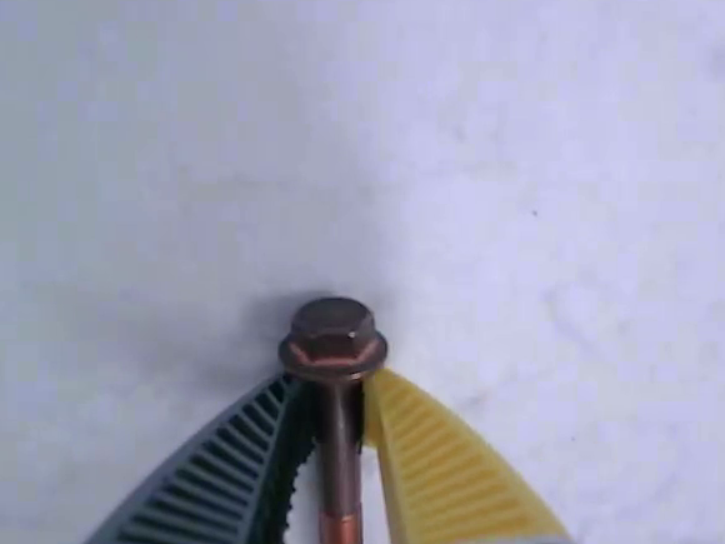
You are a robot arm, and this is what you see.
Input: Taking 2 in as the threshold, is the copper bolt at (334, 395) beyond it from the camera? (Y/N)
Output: Y.
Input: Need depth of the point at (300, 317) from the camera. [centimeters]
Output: Relative to the camera, the point at (300, 317) sits at a depth of 11.0 cm.
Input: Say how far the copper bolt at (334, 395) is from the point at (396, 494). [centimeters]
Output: The point at (396, 494) lies at a distance from the copper bolt at (334, 395) of about 2.4 cm.
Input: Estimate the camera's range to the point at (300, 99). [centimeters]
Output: The distance from the camera to the point at (300, 99) is 10.4 cm.
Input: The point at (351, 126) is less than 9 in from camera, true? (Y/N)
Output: Y.
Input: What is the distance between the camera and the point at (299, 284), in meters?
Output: The estimated depth of the point at (299, 284) from the camera is 0.113 m.
